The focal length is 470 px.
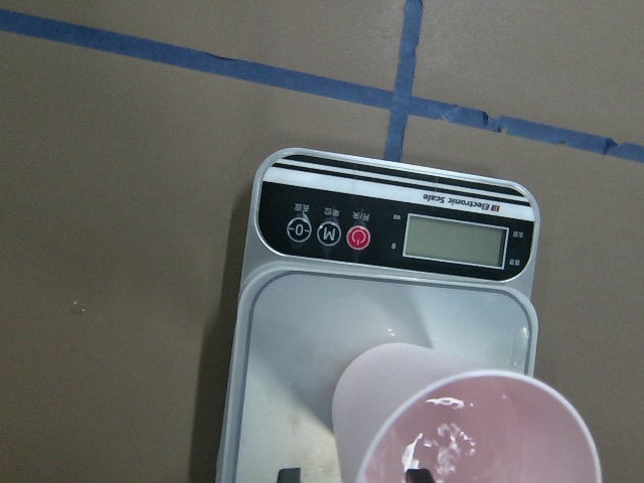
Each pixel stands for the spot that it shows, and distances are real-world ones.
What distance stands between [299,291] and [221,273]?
0.167 feet

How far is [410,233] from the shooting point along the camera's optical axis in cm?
23.2

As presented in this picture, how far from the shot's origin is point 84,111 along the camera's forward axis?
226 millimetres

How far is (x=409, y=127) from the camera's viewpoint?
0.252 m

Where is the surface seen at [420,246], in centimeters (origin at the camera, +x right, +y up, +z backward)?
(4.9, -0.1, -23.3)

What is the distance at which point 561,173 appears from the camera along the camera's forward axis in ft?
0.877

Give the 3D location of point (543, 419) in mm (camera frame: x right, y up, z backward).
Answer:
(73, -57, -153)

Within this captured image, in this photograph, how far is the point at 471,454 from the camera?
0.191 metres

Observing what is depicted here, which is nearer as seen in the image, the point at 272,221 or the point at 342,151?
the point at 272,221

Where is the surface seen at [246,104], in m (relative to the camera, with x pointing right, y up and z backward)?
(-0.039, 0.071, -0.238)

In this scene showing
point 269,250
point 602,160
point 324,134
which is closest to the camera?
point 269,250

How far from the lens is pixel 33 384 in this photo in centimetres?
22.5

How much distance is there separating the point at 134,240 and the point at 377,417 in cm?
14.9

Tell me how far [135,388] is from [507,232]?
204mm

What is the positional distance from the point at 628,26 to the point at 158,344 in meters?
0.318

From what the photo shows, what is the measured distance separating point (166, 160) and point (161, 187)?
1.4 cm

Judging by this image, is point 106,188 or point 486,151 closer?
point 106,188

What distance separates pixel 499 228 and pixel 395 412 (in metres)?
0.134

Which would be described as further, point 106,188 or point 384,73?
point 384,73

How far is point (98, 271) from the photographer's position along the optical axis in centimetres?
22.9

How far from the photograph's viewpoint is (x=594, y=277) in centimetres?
27.2

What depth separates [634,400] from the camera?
0.913 feet

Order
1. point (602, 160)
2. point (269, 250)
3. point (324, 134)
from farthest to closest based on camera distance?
point (602, 160), point (324, 134), point (269, 250)
